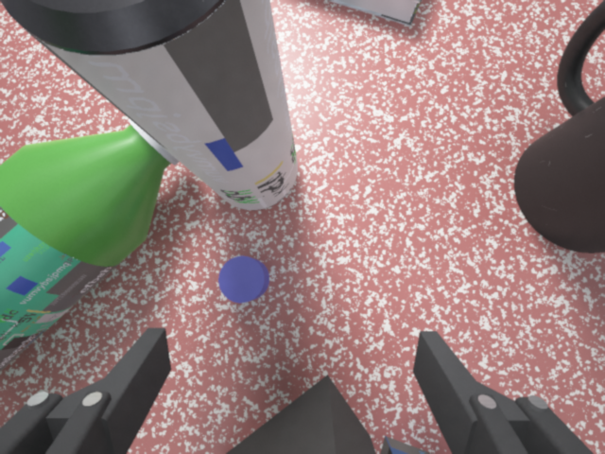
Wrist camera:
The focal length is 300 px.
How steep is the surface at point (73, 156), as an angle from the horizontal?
Around 30°

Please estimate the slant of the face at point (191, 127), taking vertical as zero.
Around 0°

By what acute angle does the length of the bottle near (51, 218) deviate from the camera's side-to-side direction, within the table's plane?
Around 44°

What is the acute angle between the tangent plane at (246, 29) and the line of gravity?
Around 0°

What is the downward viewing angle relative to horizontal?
Around 80°

